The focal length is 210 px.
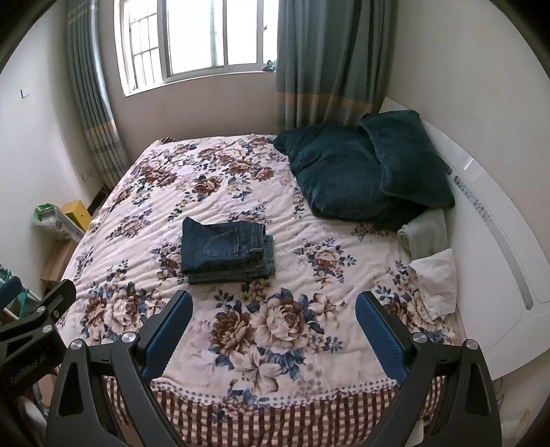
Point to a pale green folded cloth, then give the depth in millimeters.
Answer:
(426, 233), 751 millimeters

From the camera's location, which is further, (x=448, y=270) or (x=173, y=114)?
(x=173, y=114)

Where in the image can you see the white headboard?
(481, 219)

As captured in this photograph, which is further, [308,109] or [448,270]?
[308,109]

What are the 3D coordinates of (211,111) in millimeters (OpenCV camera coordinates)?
(-546, -1069, 1565)

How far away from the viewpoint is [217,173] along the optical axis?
1.174m

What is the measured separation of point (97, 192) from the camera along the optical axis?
1.760 m

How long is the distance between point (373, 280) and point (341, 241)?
0.711ft

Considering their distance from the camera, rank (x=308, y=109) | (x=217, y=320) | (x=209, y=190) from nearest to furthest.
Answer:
(x=217, y=320), (x=209, y=190), (x=308, y=109)

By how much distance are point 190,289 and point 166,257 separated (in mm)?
192

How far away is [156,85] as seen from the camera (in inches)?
54.11

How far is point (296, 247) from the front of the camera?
849 millimetres

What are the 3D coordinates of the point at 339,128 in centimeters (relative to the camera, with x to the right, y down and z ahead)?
(43.4, -70.1, 123.6)

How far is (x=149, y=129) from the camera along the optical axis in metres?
1.615

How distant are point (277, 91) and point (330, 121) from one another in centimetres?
51.0

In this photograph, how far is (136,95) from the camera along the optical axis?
1.327m

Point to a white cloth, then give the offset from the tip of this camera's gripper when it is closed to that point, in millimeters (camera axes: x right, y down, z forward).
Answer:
(437, 281), offset (657, 158, 525)

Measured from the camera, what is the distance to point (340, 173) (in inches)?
35.31

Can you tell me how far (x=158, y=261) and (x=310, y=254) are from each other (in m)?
0.616

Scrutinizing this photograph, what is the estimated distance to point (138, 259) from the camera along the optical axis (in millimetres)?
761
